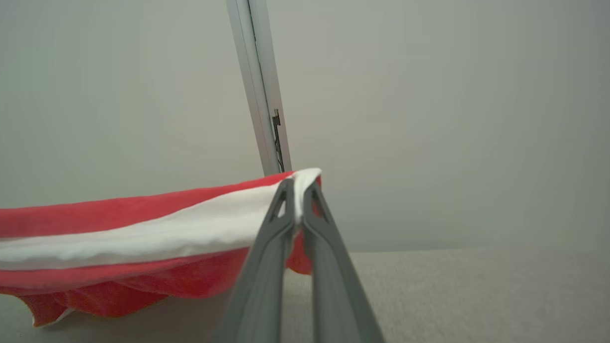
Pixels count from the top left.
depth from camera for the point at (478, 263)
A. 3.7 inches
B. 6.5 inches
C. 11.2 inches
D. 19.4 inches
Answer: C
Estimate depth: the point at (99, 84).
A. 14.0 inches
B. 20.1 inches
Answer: B
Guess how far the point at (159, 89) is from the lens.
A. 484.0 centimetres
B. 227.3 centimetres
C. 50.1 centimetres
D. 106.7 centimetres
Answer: C
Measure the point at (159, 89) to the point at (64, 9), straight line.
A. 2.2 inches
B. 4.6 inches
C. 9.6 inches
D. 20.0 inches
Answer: C
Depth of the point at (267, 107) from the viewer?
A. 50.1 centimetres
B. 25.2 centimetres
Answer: A
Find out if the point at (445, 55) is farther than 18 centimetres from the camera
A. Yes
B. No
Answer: A
